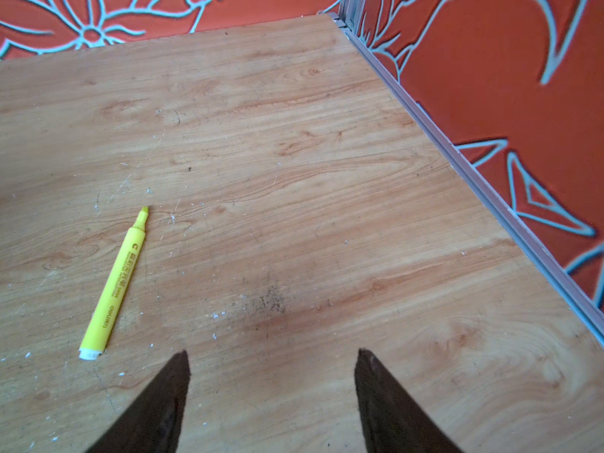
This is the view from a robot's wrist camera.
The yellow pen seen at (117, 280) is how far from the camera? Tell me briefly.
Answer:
Maybe 19.1 cm.
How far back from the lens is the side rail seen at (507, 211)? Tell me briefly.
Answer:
Estimated at 34.9 cm.
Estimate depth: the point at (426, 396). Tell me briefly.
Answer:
Approximately 19.5 cm.
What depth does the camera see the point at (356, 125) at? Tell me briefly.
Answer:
Approximately 32.5 cm.
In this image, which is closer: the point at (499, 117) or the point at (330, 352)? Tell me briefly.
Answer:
The point at (330, 352) is closer.
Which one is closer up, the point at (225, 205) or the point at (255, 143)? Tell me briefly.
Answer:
Should be the point at (225, 205).
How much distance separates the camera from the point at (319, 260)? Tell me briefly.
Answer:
I'd say 23.4 cm.
